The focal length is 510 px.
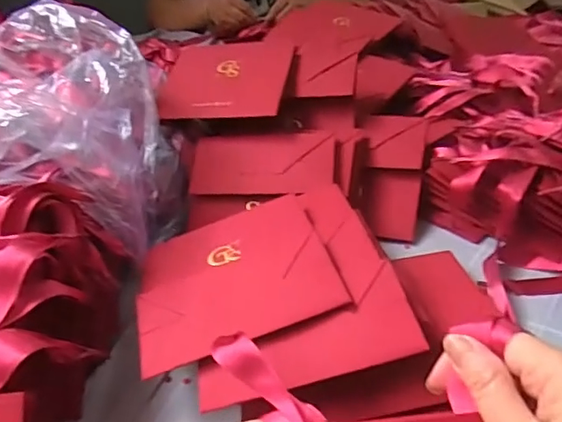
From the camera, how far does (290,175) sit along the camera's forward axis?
19.38 inches

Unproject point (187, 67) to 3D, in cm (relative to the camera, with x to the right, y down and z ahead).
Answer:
(-10.8, -16.5, 58.4)

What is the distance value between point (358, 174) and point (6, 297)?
1.120 ft

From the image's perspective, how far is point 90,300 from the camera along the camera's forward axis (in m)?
0.364

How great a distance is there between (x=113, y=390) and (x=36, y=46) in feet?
1.032

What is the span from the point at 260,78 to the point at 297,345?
0.327m

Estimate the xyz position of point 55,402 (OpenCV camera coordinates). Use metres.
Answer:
(-0.148, 0.125, 0.330)

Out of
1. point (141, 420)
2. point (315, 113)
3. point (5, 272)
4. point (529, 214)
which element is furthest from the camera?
point (315, 113)

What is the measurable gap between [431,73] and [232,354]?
1.731 ft

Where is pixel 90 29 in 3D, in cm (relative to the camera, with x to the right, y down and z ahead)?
(-17.9, -17.1, 47.3)

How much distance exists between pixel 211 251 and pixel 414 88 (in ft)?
1.266

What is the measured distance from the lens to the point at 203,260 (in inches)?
15.61

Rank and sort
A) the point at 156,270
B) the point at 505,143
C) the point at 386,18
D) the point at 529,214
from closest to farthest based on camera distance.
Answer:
the point at 156,270
the point at 529,214
the point at 505,143
the point at 386,18

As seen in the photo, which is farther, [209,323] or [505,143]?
[505,143]

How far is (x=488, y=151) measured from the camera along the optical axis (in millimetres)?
486

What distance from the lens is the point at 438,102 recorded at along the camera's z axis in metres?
0.614

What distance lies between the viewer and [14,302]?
30.3 centimetres

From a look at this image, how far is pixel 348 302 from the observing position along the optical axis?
1.080ft

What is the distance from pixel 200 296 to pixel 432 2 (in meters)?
0.691

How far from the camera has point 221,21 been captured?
3.570ft

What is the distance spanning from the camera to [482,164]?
1.592 ft

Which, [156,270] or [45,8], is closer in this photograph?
[156,270]

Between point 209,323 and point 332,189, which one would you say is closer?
point 209,323
